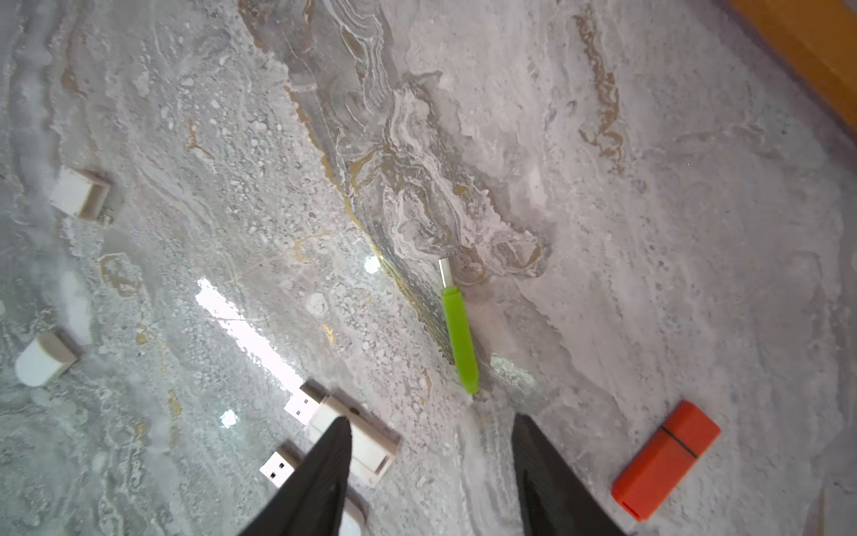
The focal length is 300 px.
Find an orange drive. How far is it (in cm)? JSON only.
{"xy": [664, 459], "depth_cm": 13.7}
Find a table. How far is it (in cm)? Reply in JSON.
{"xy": [603, 185], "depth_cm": 14.1}
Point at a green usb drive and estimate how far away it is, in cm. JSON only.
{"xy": [456, 334], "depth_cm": 12.4}
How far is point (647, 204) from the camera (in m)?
0.141
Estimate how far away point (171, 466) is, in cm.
14.5
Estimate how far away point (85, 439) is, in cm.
14.4
